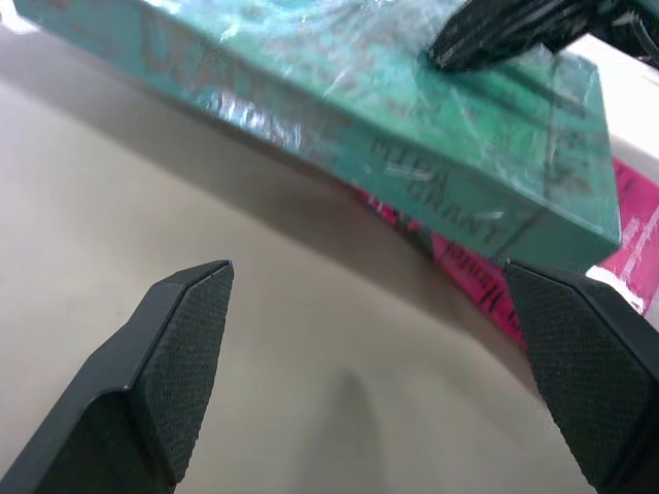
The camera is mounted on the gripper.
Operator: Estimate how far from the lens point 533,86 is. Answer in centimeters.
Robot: ~19.1 centimeters.
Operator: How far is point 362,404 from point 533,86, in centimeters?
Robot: ~16.6 centimeters.
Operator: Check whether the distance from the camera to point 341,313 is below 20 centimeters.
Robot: Yes.
